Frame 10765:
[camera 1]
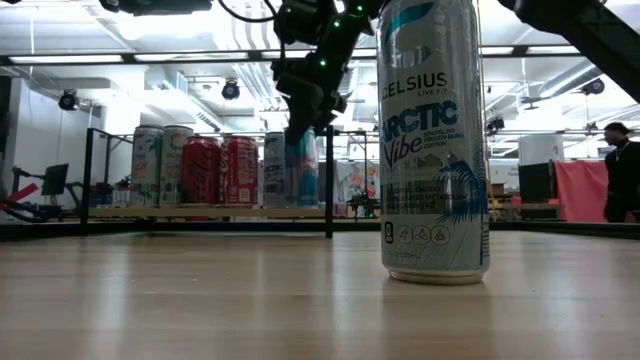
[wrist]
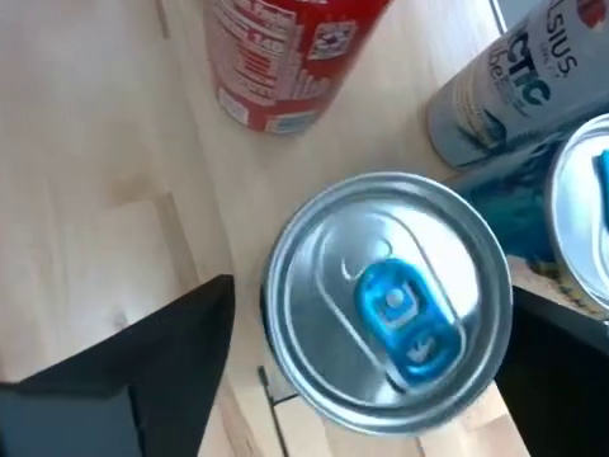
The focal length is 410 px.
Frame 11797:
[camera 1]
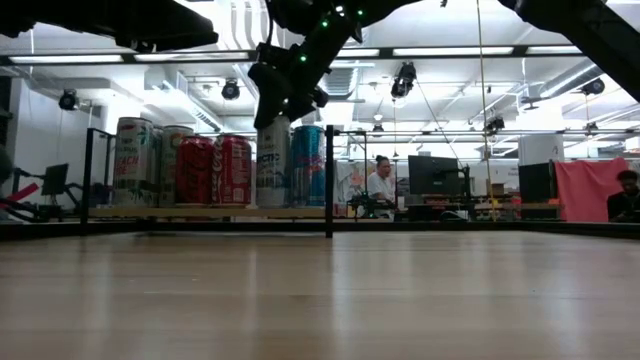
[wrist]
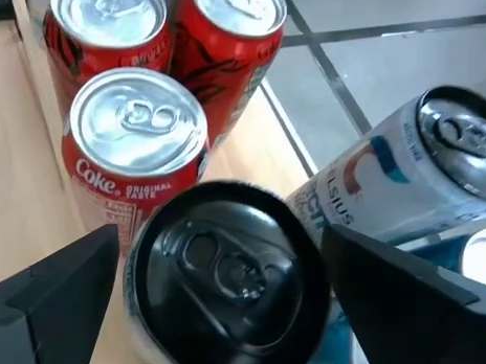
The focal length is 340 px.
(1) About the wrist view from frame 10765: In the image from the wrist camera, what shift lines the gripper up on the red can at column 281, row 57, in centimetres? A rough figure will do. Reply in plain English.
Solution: Jog 2 centimeters left and 6 centimeters up.
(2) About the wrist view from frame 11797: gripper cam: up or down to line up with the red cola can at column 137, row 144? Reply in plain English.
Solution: Up, as the camera sees it.
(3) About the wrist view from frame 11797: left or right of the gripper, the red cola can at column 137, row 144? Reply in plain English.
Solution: My answer: left.
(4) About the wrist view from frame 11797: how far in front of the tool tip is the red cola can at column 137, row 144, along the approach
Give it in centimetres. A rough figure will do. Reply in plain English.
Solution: The red cola can at column 137, row 144 is 4 centimeters ahead.
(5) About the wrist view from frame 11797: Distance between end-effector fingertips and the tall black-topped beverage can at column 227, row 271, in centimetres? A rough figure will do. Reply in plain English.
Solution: About 2 centimeters from the tall black-topped beverage can at column 227, row 271.
